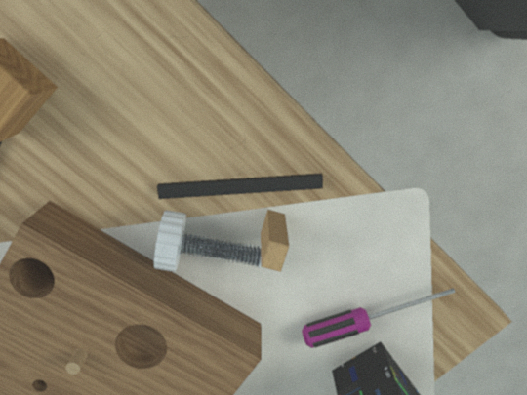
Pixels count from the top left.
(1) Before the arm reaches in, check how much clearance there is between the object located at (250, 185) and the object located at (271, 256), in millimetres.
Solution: around 13 mm
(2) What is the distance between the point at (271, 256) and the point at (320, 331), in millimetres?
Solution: around 93 mm
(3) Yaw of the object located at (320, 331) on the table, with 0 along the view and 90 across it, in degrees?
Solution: around 71°
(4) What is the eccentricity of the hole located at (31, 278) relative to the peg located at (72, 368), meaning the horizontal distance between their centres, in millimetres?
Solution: around 59 mm
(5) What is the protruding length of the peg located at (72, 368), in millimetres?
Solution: around 16 mm
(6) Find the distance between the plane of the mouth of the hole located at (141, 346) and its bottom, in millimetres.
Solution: around 16 mm
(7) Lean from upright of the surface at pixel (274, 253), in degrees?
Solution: around 90°
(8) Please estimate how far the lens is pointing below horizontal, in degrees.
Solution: around 73°
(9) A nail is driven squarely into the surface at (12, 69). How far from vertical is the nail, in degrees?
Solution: around 89°
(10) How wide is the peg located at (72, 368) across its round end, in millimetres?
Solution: around 9 mm
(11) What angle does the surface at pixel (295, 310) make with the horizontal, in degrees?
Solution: around 0°
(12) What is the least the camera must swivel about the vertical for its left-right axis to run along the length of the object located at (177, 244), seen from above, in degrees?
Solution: around 11°
